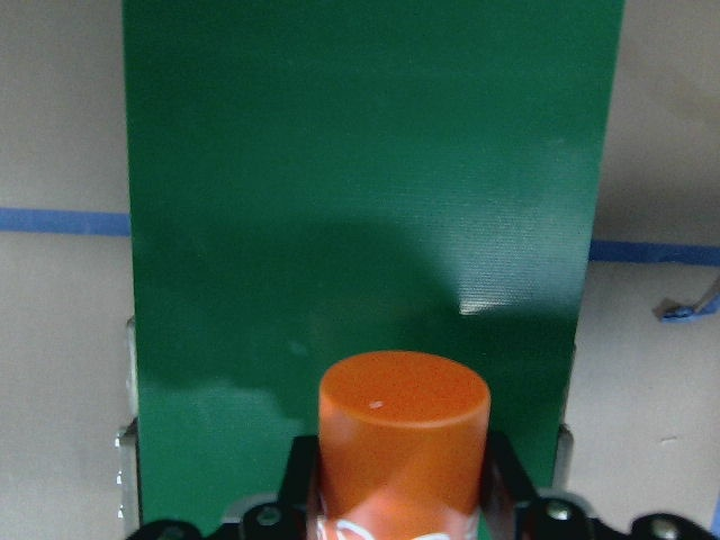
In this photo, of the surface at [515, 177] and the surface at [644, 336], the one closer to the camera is the surface at [515, 177].
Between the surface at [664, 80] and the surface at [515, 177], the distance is 0.13 metres.
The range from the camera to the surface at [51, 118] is 0.22 metres.
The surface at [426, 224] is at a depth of 0.17 metres.
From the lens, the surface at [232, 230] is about 0.16 metres away.
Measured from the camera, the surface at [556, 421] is 0.19 metres away.
